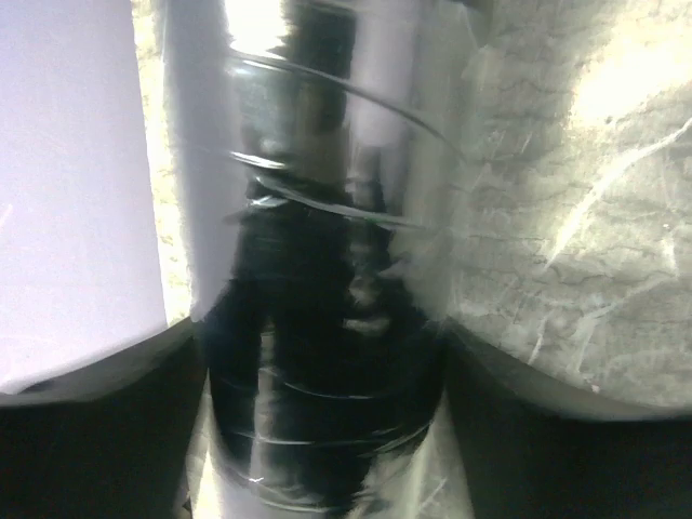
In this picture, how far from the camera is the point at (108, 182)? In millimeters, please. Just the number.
275

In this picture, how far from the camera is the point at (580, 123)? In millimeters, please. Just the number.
128

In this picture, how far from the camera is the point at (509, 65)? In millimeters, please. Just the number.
135

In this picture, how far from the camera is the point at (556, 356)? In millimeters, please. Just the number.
148

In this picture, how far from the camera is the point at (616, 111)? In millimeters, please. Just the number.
122

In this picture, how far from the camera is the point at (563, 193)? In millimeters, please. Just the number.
135

